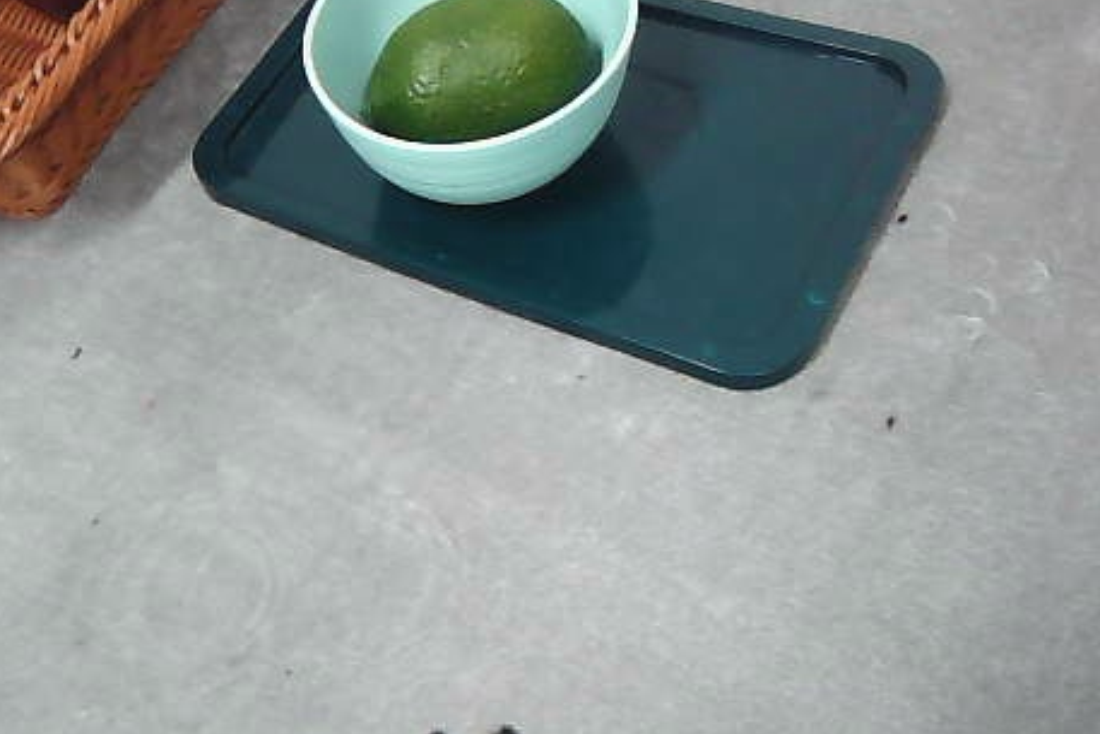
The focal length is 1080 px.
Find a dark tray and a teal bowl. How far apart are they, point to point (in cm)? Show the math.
Dark tray: pixel (761, 200), depth ~ 40.0 cm
Teal bowl: pixel (574, 131), depth ~ 37.1 cm
Difference across the image ~ 7.3 cm
Depth difference = 40.0 - 37.1 = 2.9 cm
Distance = sqrt(difference across the image**2 + depth difference**2) = sqrt(7.3**2 + 2.9**2) = 7.9 cm
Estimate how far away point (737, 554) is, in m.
0.343
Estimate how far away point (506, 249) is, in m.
0.410
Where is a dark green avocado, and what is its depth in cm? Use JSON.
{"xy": [485, 66], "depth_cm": 38.5}
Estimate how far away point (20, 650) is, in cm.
36.8
